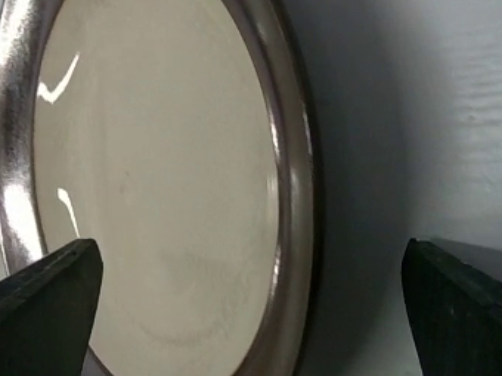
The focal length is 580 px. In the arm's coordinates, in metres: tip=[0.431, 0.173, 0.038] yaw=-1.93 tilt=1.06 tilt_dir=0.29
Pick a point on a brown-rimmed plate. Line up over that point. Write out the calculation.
Brown-rimmed plate: pixel (151, 145)
Where the gripper would land: (332, 235)
Offset right in the picture ≈ -0.072 m
Offset up in the picture ≈ 0.025 m
Picture right, in the arm's axes = (cos(yaw), sin(yaw)) = (cos(-1.93), sin(-1.93)) = (-0.352, -0.936)
Picture up, in the arm's axes = (-sin(yaw), cos(yaw)) = (0.936, -0.352)
Move = offset right · picture right + offset up · picture up = -0.072 · (-0.352, -0.936) + 0.025 · (0.936, -0.352) = (0.049, 0.059) m
Target = tip + move = (0.431, 0.173) + (0.049, 0.059) = (0.480, 0.232) m
Length of the move = √(0.049² + 0.059²) = 0.077 m
Lined up before the move (within 0.02 m)? 0.077 ≥ 0.02, so no
